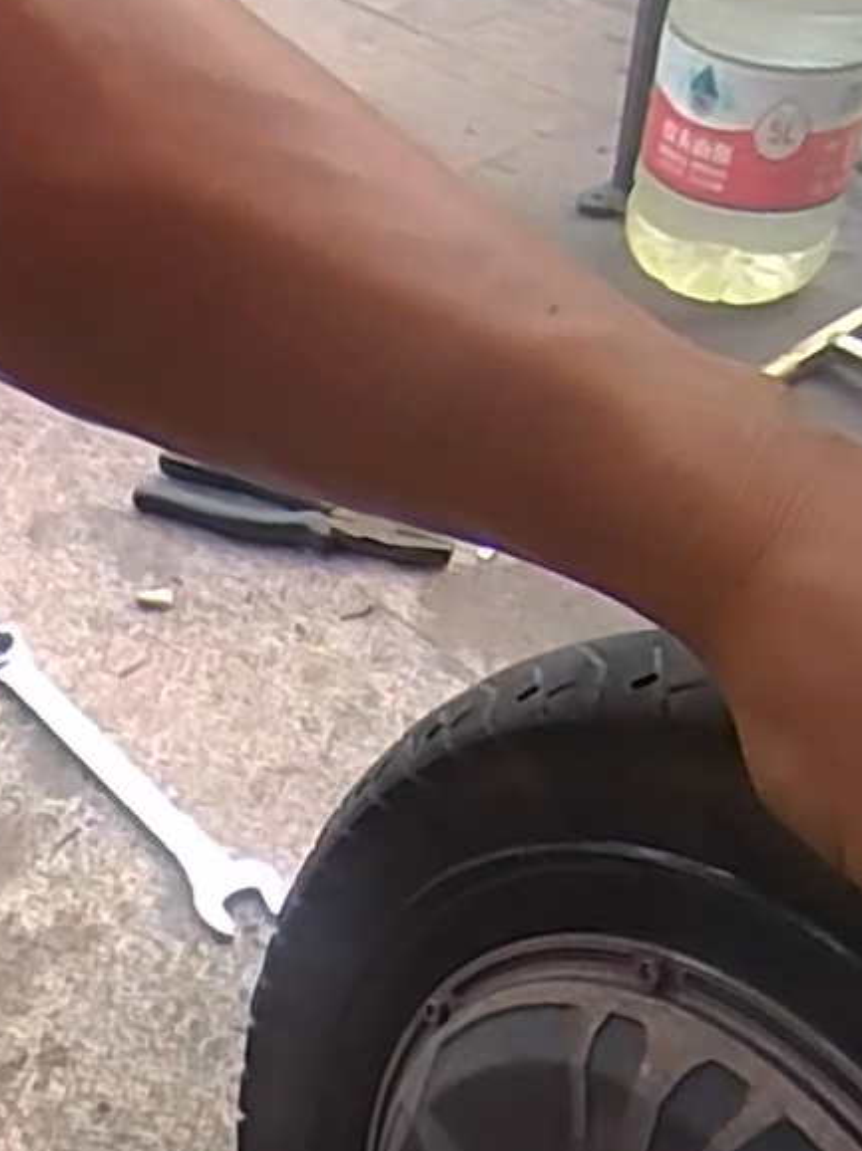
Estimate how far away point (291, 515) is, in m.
0.784
